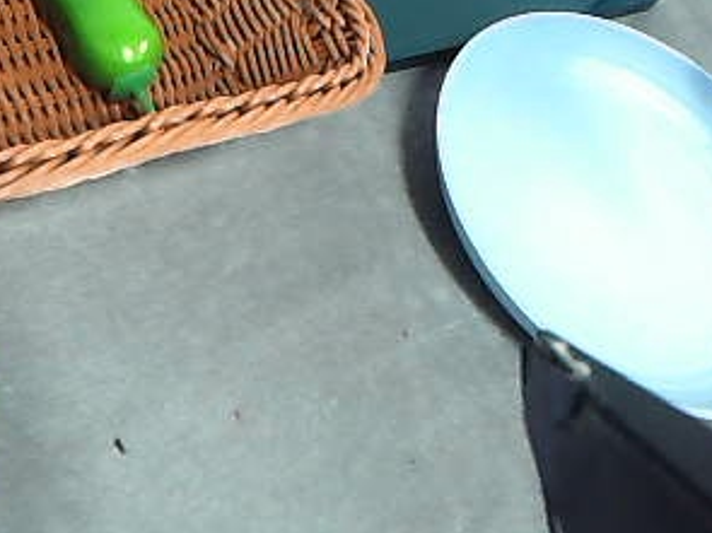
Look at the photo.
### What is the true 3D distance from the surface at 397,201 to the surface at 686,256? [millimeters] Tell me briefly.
The estimated distance from the surface at 686,256 to the surface at 397,201 is 144mm.

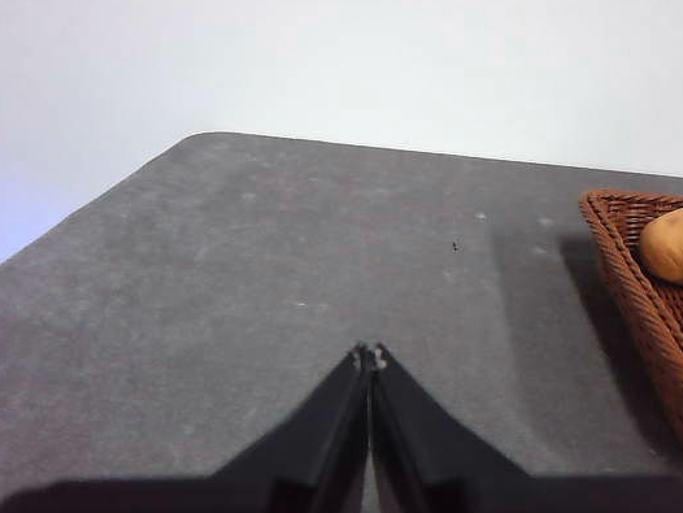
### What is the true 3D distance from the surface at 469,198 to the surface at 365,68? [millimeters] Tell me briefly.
The estimated distance from the surface at 365,68 to the surface at 469,198 is 217mm.

